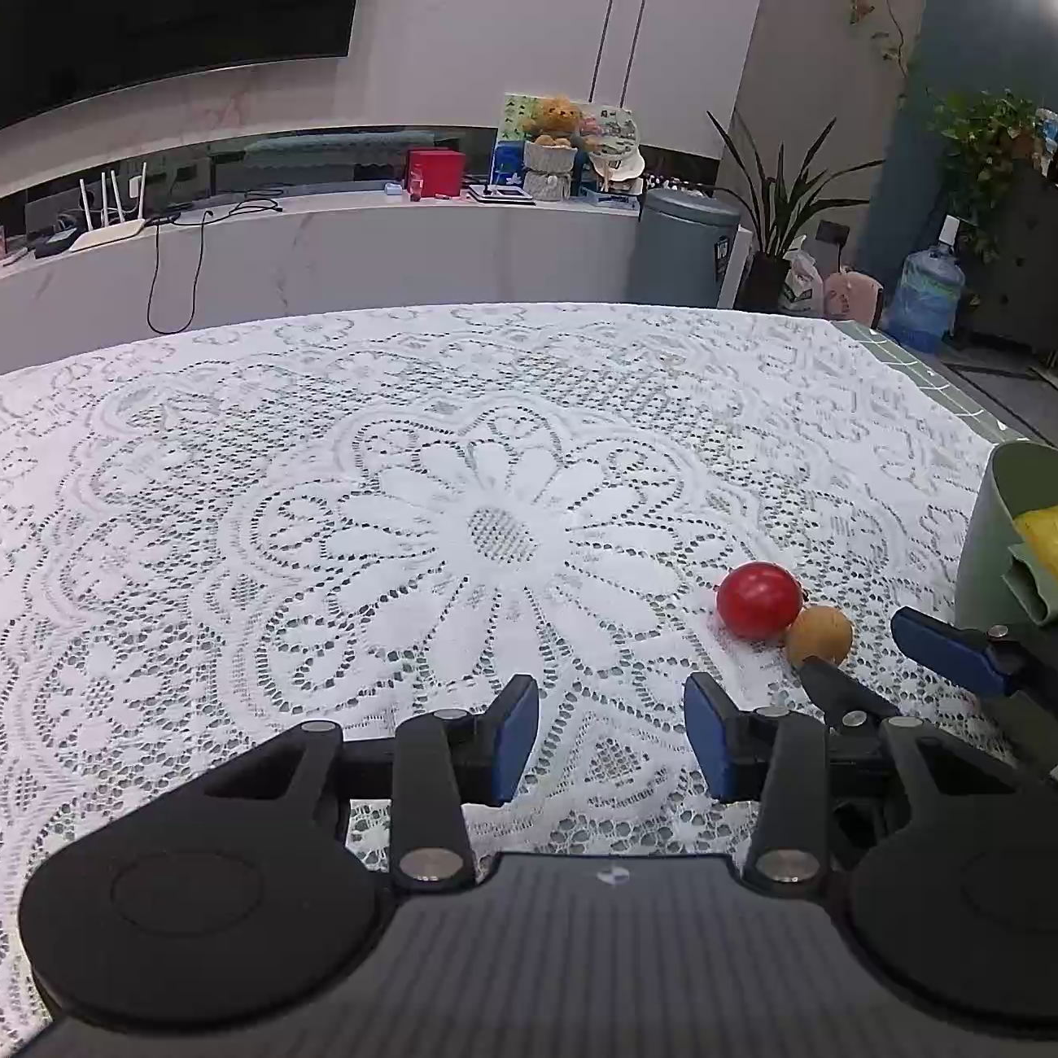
To grasp the red fruit at 760,601, what opening width is needed? Measure in centimetres. Roughly is fine.
3 cm.
Depth-wise, the grey bin or the red fruit at 760,601: which comes first?
The red fruit.
